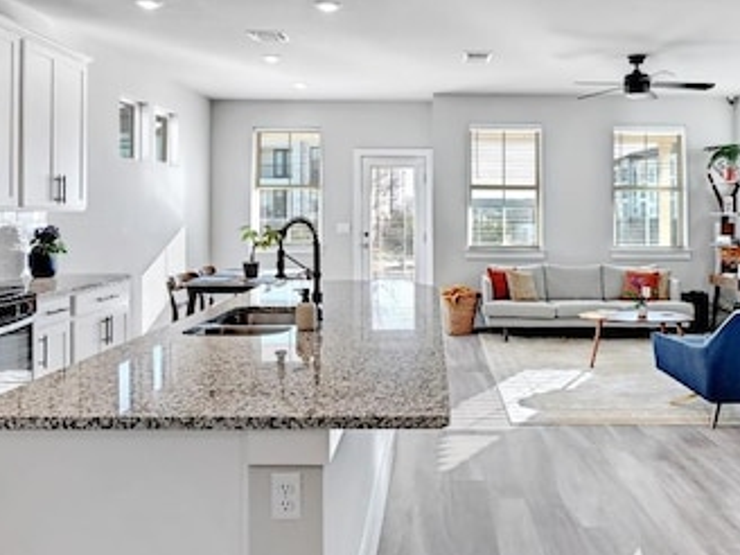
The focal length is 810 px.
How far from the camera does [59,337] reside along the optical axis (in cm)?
459

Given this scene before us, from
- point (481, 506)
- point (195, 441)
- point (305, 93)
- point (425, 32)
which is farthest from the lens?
point (305, 93)

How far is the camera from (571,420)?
4.92 m

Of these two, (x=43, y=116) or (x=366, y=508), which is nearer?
(x=366, y=508)

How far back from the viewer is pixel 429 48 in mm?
6558

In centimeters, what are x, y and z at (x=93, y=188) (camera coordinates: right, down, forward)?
(-210, -69, 645)

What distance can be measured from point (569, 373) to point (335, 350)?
4.49m

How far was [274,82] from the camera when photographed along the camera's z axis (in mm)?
8283

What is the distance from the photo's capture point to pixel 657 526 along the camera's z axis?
3210 mm

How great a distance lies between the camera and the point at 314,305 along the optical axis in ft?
9.19

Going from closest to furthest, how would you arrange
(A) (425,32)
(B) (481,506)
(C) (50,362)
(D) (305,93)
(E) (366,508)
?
(E) (366,508), (B) (481,506), (C) (50,362), (A) (425,32), (D) (305,93)

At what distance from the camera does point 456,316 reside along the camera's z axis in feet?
28.1

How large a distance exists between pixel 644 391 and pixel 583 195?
12.8 ft

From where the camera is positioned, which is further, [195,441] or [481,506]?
[481,506]

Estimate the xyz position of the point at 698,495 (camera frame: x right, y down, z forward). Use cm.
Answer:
(148, 98, 355)

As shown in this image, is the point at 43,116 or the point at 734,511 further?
the point at 43,116

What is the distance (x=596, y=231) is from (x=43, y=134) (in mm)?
6178

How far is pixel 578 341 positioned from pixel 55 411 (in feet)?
23.3

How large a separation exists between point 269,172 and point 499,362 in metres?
4.03

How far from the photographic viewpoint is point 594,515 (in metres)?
3.35

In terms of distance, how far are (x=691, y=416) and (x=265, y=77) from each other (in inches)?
203

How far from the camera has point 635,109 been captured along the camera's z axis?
358 inches

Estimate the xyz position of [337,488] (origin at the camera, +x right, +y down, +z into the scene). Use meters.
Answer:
(-0.08, 0.53, 2.05)
